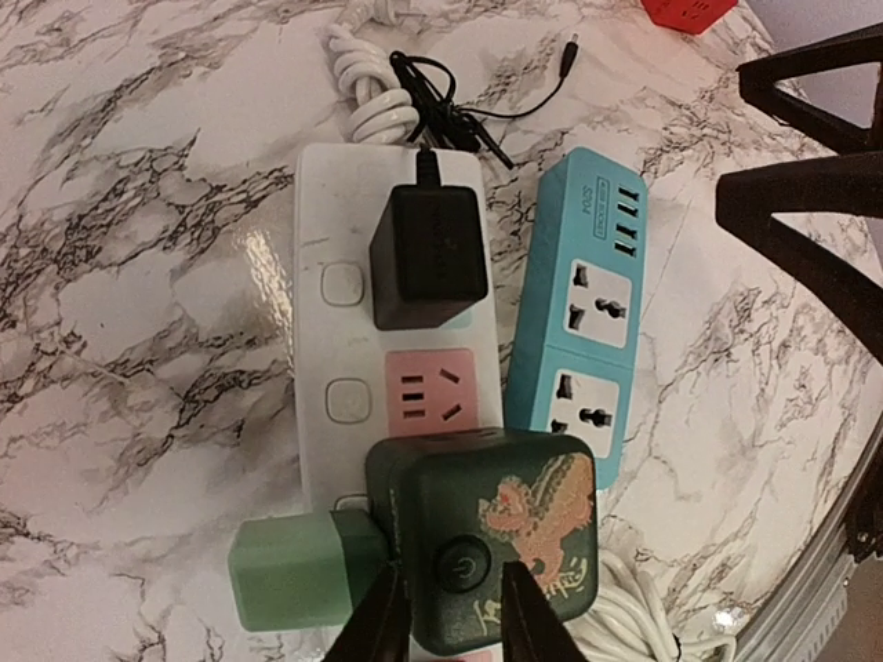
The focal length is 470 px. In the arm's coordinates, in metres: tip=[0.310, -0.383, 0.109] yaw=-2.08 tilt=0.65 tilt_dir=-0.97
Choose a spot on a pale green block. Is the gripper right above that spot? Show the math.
Pale green block: pixel (290, 573)
Where the gripper would land: (441, 568)
Error right in the image ≈ -0.037 m
Error up in the image ≈ -0.006 m
Image right, in the arm's axes = (cos(yaw), sin(yaw)) = (cos(-2.08), sin(-2.08)) = (-0.487, -0.873)
Image up, in the arm's axes = (-sin(yaw), cos(yaw)) = (0.873, -0.487)
Move = error right × image right + error up × image up = -0.037 × (-0.487, -0.873) + (-0.006) × (0.873, -0.487) = (0.013, 0.035) m
New position = tip + move = (0.310, -0.383) + (0.013, 0.035) = (0.323, -0.348) m
Length of the move = √(0.013² + 0.035²) = 0.037 m
Lined up (within 0.02 m)? 0.037 ≥ 0.02, so no
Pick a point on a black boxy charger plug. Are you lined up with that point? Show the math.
Black boxy charger plug: pixel (428, 254)
Where the gripper would land: (441, 568)
Error right in the image ≈ 0.001 m
Error up in the image ≈ 0.081 m
Image right, in the arm's axes = (cos(yaw), sin(yaw)) = (cos(-2.08), sin(-2.08)) = (-0.487, -0.873)
Image up, in the arm's axes = (-sin(yaw), cos(yaw)) = (0.873, -0.487)
Move = error right × image right + error up × image up = 0.001 × (-0.487, -0.873) + 0.081 × (0.873, -0.487) = (0.070, -0.040) m
New position = tip + move = (0.310, -0.383) + (0.070, -0.040) = (0.380, -0.423) m
Length of the move = √(0.070² + (-0.040)²) = 0.081 m
Lined up (within 0.02 m)? 0.081 ≥ 0.02, so no
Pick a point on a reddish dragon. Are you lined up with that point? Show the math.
Reddish dragon: pixel (531, 517)
Where the gripper would land: (441, 568)
Error right in the image ≈ 0.024 m
Error up in the image ≈ 0.010 m
Image right, in the arm's axes = (cos(yaw), sin(yaw)) = (cos(-2.08), sin(-2.08)) = (-0.487, -0.873)
Image up, in the arm's axes = (-sin(yaw), cos(yaw)) = (0.873, -0.487)
Move = error right × image right + error up × image up = 0.024 × (-0.487, -0.873) + 0.010 × (0.873, -0.487) = (-0.003, -0.026) m
New position = tip + move = (0.310, -0.383) + (-0.003, -0.026) = (0.307, -0.409) m
Length of the move = √((-0.003)² + (-0.026)²) = 0.026 m
Lined up (within 0.02 m)? 0.026 ≥ 0.02, so no
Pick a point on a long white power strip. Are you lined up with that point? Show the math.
Long white power strip: pixel (320, 207)
Where the gripper would land: (441, 568)
Error right in the image ≈ -0.028 m
Error up in the image ≈ 0.114 m
Image right, in the arm's axes = (cos(yaw), sin(yaw)) = (cos(-2.08), sin(-2.08)) = (-0.487, -0.873)
Image up, in the arm's axes = (-sin(yaw), cos(yaw)) = (0.873, -0.487)
Move = error right × image right + error up × image up = -0.028 × (-0.487, -0.873) + 0.114 × (0.873, -0.487) = (0.113, -0.031) m
New position = tip + move = (0.310, -0.383) + (0.113, -0.031) = (0.423, -0.414) m
Length of the move = √(0.113² + (-0.031)²) = 0.117 m
Lined up (within 0.02 m)? 0.117 ≥ 0.02, so no
